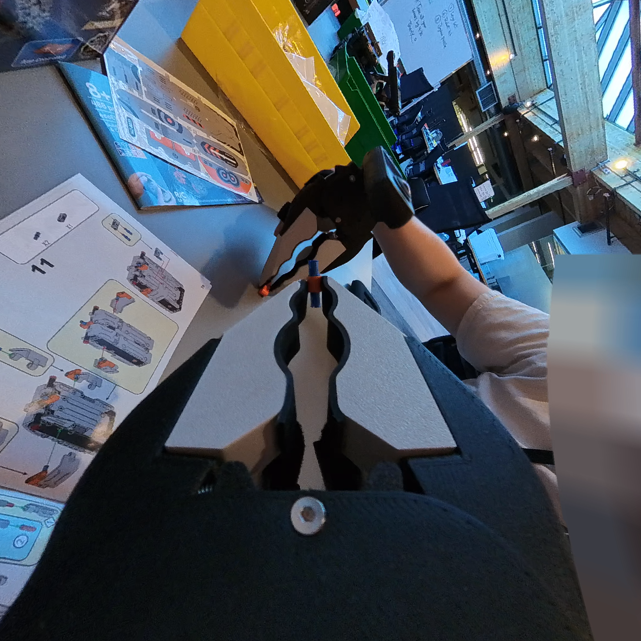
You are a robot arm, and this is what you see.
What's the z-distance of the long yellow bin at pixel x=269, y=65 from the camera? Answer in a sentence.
Relative to the camera, the long yellow bin at pixel x=269, y=65 sits at a depth of 14.6 inches.
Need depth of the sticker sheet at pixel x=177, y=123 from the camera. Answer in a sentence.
Looking through the camera, the sticker sheet at pixel x=177, y=123 is about 12.2 inches away.
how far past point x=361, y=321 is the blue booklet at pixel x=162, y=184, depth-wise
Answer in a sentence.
How much farther the blue booklet at pixel x=162, y=184 is than point x=361, y=321 from the camera: 6.5 inches.
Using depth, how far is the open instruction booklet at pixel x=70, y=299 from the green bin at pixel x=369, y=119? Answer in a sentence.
As the crow flies, the open instruction booklet at pixel x=70, y=299 to the green bin at pixel x=369, y=119 is 26.5 inches.
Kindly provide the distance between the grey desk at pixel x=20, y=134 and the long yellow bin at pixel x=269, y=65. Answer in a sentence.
The actual distance between the grey desk at pixel x=20, y=134 and the long yellow bin at pixel x=269, y=65 is close to 12.1 inches.
